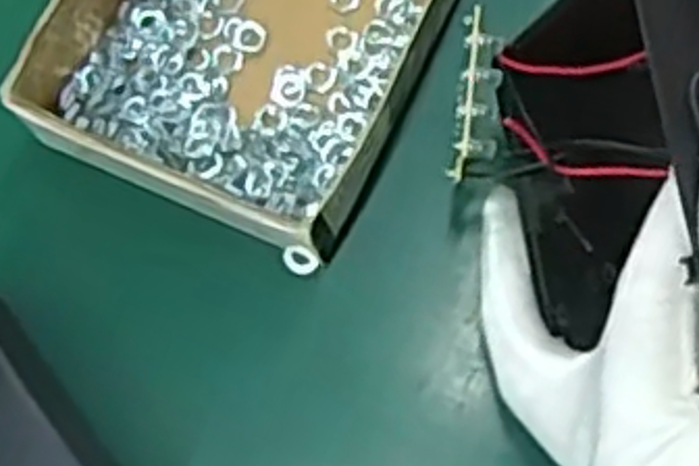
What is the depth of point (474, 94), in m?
0.323
